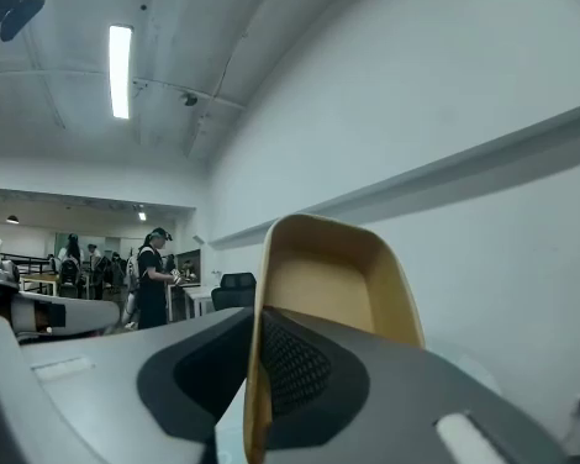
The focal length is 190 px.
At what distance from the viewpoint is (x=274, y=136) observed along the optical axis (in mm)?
1519

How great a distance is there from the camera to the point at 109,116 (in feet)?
5.54

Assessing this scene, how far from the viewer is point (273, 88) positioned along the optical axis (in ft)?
5.13

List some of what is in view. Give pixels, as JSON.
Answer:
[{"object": "container", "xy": [330, 279]}]

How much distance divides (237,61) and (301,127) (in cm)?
113.0

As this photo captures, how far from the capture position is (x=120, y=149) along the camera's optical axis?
220.4 centimetres

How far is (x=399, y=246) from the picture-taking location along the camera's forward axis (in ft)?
2.98

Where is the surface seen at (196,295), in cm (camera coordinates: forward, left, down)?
(205.7, 112.3, 80.0)

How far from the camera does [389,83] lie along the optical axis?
2.454ft

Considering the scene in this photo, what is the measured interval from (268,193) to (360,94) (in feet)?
3.31

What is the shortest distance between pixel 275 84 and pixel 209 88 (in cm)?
88.1

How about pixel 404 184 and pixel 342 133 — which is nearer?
pixel 404 184

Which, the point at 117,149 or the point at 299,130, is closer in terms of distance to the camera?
the point at 299,130

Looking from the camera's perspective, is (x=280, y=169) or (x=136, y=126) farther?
(x=136, y=126)

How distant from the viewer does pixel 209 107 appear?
1876 millimetres

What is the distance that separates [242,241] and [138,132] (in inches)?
97.25

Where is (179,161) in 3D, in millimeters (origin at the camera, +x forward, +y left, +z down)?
(2889, 1995, -1299)

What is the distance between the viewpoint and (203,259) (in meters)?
3.12
